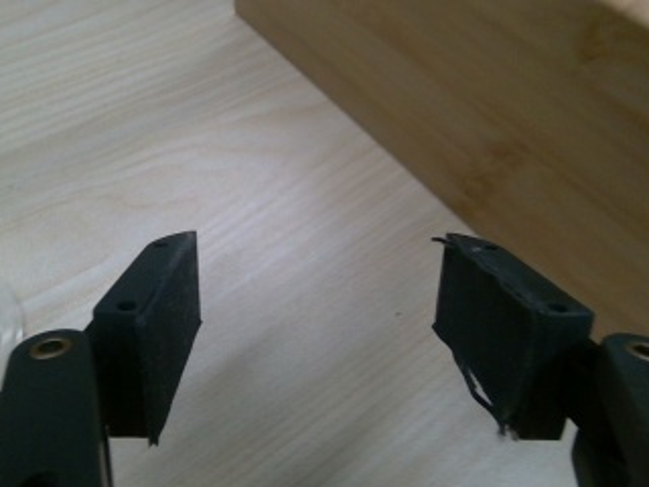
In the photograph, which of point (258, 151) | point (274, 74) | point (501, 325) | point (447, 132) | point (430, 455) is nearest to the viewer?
point (501, 325)

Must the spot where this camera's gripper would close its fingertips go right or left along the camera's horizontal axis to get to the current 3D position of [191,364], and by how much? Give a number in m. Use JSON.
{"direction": "left", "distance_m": 0.035}

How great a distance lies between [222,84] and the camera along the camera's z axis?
176 mm

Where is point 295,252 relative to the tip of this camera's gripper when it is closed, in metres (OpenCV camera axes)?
(-0.009, -0.005, 0.025)

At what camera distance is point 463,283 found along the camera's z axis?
0.091 m

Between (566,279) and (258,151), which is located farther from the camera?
(258,151)

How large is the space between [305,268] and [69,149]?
9.7cm

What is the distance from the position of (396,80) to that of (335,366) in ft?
0.298

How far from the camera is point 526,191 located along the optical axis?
0.412 feet

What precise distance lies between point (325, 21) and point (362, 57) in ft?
0.068

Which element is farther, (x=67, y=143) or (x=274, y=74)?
(x=274, y=74)

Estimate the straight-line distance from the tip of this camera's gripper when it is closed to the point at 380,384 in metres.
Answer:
0.035

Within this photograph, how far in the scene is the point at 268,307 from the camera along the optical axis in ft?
0.422

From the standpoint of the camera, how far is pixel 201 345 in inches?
4.75

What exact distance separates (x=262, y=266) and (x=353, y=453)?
0.058 metres

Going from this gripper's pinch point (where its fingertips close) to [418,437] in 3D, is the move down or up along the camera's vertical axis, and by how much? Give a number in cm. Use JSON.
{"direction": "down", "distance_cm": 4.2}

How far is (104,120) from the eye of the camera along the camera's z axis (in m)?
0.161

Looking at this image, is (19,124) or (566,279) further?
(19,124)

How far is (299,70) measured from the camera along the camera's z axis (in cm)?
18.4

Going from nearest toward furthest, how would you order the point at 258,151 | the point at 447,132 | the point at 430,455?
the point at 430,455
the point at 447,132
the point at 258,151

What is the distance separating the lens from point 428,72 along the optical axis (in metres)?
0.131

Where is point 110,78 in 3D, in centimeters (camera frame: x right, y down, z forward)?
(-8.8, -6.8, 17.3)

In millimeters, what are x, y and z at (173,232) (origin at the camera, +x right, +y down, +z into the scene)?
(-49, -4, 139)

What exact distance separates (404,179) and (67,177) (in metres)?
0.118

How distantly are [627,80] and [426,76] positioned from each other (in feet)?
0.172

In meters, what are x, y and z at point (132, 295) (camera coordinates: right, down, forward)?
(-0.032, 0.009, 0.070)

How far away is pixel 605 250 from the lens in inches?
4.57
